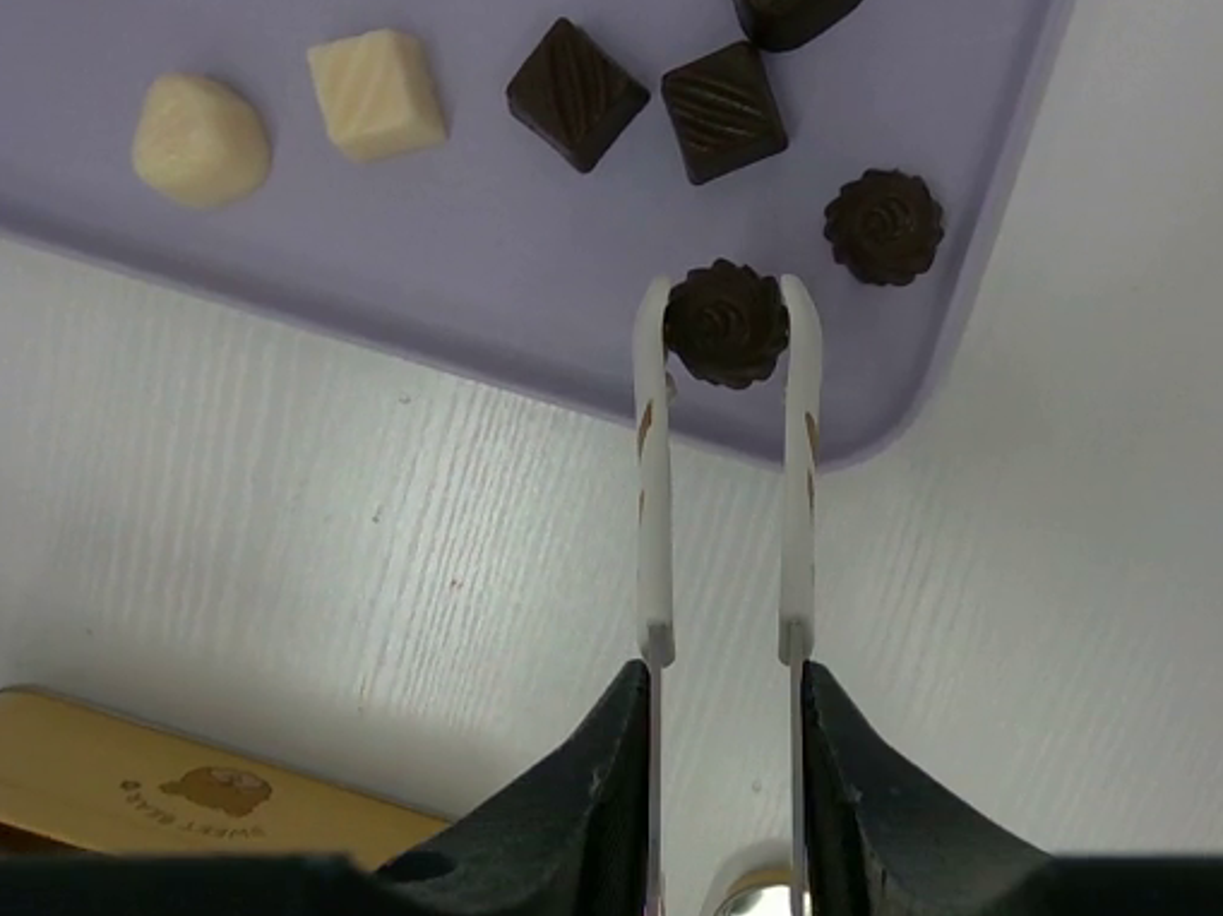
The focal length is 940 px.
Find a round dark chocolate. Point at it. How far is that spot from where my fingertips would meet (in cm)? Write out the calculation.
Where the fingertips would meet: at (725, 677), depth: about 14.9 cm
Round dark chocolate: at (883, 229), depth: about 22.8 cm
Ahead = object depth - fingertip depth = 22.8 - 14.9 = 7.9 cm
Right of the fingertips: about 3.7 cm
Down from the fingertips: about -9.8 cm
Total distance = sqrt(ahead^2 + right^2 + down^2) = sqrt(7.9^2 + 3.7^2 + (-9.8)^2) = 13.1 cm
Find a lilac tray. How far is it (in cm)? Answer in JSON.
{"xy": [472, 256], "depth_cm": 25.0}
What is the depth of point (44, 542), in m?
0.274
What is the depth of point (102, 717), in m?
0.279
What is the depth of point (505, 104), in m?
0.242
